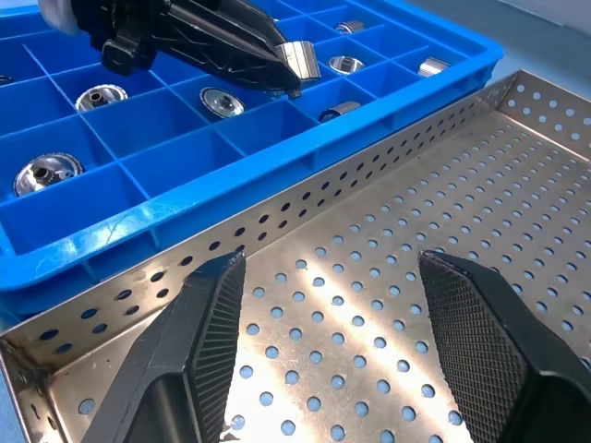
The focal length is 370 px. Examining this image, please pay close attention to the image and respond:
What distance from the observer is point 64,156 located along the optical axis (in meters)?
0.201

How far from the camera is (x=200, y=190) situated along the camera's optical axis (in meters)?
0.170

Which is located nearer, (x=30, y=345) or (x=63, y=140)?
(x=30, y=345)

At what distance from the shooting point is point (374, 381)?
0.181m

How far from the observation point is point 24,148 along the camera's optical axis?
8.03 inches

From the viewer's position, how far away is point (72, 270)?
0.489 ft

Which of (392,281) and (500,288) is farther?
(392,281)

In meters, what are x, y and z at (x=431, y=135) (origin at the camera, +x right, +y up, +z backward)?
(0.112, 0.069, -0.288)

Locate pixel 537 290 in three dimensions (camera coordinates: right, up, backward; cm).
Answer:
(15.3, -4.3, -22.3)

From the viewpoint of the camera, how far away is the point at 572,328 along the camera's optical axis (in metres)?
0.209

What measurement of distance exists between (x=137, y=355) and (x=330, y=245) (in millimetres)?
176

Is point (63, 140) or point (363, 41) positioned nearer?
point (63, 140)

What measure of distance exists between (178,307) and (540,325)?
0.224 ft

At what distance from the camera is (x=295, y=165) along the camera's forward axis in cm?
20.7

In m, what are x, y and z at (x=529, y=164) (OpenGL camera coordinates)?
(0.201, 0.048, -0.303)

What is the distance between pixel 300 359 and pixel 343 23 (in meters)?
0.313

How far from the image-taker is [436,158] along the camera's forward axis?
0.298 m

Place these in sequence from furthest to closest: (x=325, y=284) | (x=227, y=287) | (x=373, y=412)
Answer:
1. (x=325, y=284)
2. (x=373, y=412)
3. (x=227, y=287)

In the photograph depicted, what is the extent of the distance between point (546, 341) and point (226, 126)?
208mm

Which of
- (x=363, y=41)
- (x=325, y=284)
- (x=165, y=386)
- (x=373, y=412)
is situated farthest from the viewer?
(x=363, y=41)

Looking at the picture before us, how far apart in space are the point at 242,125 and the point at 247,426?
176mm

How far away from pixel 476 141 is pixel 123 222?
0.296 metres

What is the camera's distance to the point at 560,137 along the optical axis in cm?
32.4
